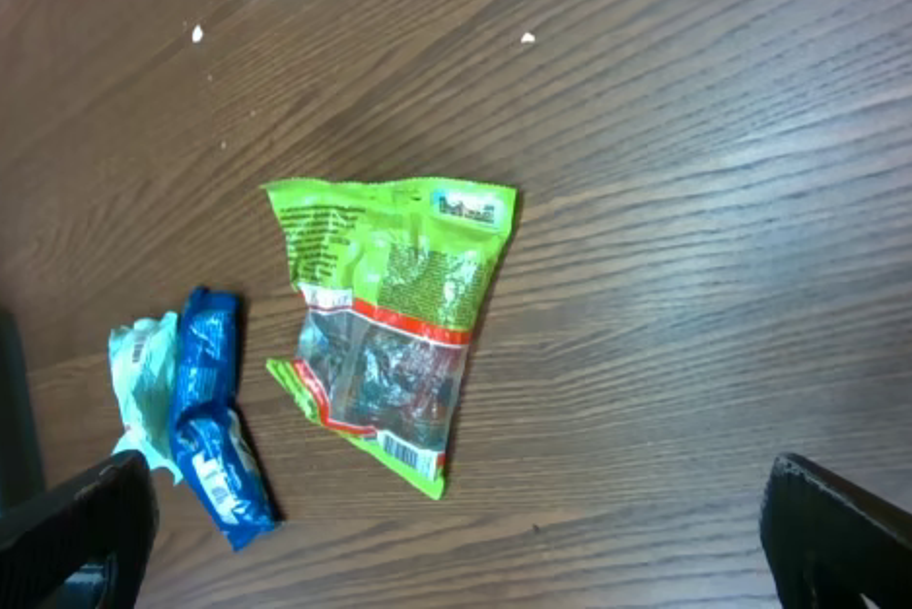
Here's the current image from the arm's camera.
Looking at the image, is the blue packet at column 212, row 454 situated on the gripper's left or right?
Left
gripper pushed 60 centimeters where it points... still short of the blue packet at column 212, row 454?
No
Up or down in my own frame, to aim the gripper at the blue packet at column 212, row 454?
Down
